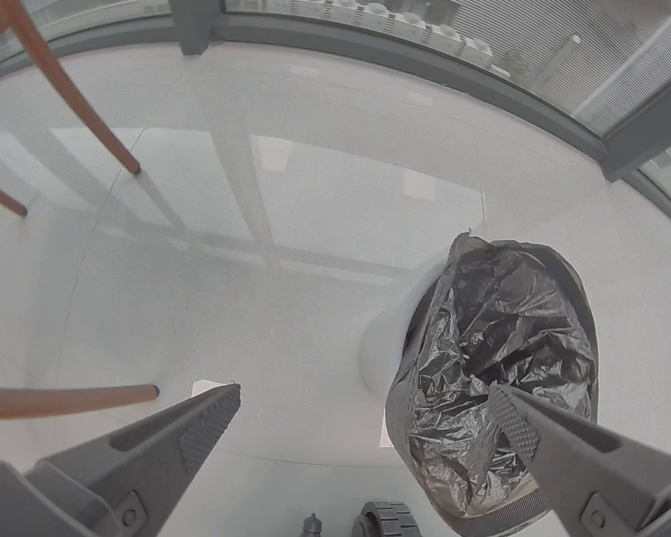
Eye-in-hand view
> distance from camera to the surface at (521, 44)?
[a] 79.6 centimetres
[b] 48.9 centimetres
b
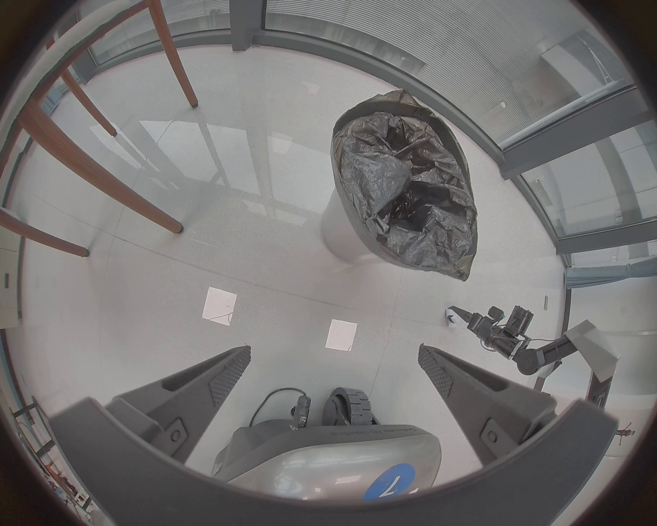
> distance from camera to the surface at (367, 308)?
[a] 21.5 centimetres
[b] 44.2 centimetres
b
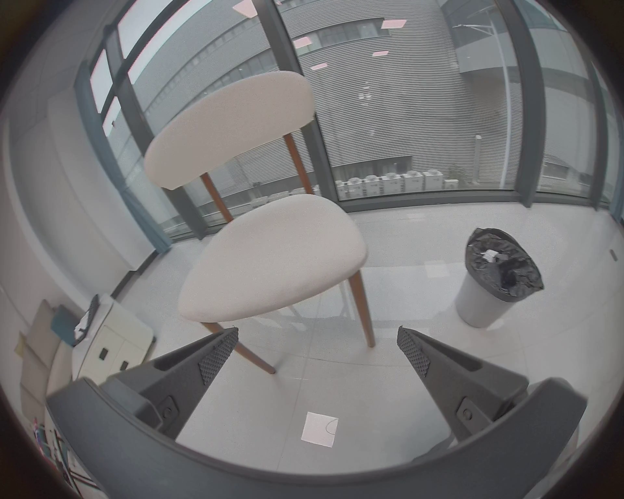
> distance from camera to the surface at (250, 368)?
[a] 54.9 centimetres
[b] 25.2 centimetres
a
